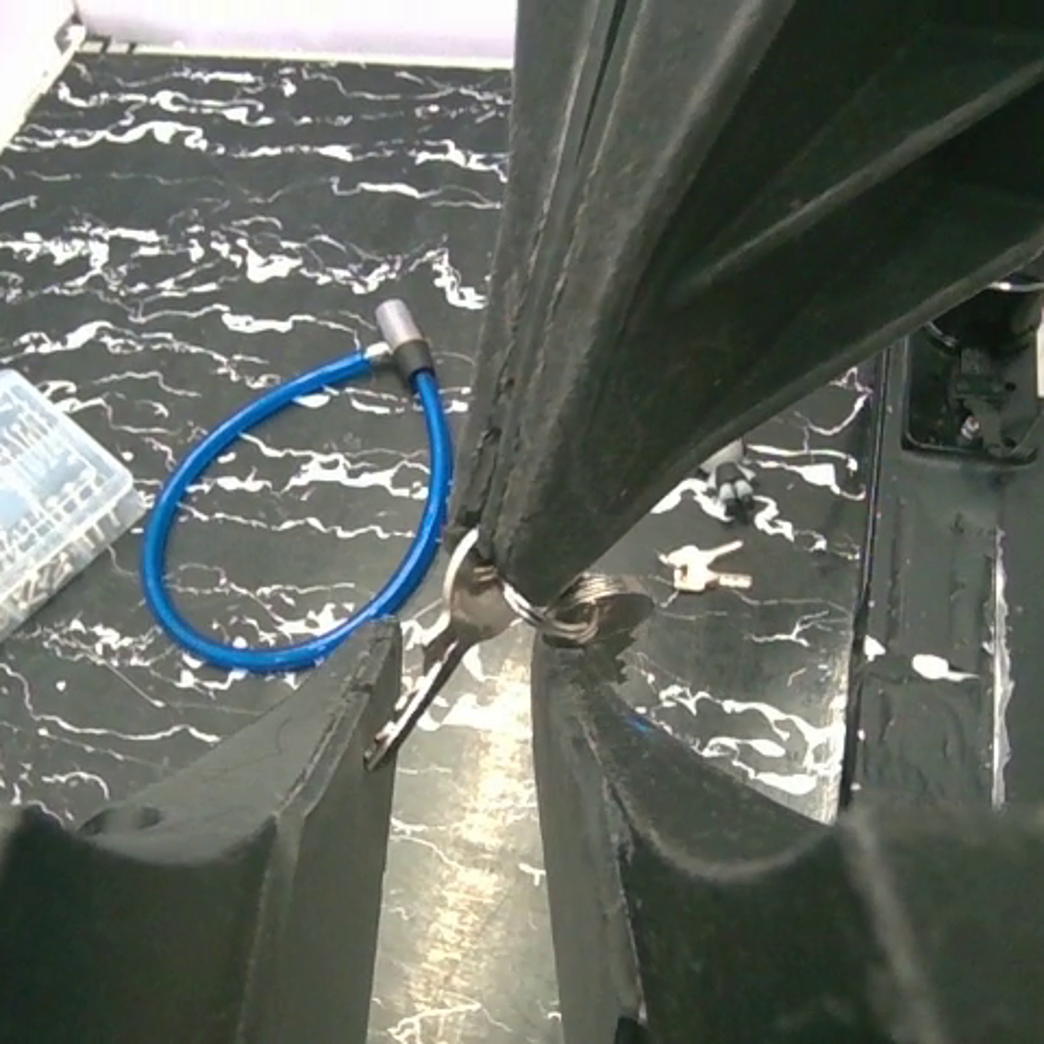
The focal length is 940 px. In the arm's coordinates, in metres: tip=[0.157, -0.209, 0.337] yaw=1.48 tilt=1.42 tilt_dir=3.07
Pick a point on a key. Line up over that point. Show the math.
Key: at (475, 607)
Spot straight below the gripper: (543, 939)
Gap right in the picture ≈ 0.006 m (measured parallel to the ground, though from here the point appears left of the landing spot)
Gap up in the picture ≈ -0.009 m (measured parallel to the ground, though from here the point appears above the landing spot)
Picture right, in the arm's axes = (cos(yaw), sin(yaw)) = (cos(1.48), sin(1.48)) = (0.091, 0.996)
Picture up, in the arm's axes = (-sin(yaw), cos(yaw)) = (-0.996, 0.091)
Move = gap right × picture right + gap up × picture up = 0.006 × (0.091, 0.996) + (-0.009) × (-0.996, 0.091) = (0.010, 0.005) m
Goal = tip + move = (0.157, -0.209) + (0.010, 0.005) = (0.167, -0.204) m
Length of the move = √(0.010² + 0.005²) = 0.011 m
Lined up before moving (within 0.02 m)? 0.011 < 0.02, so yes
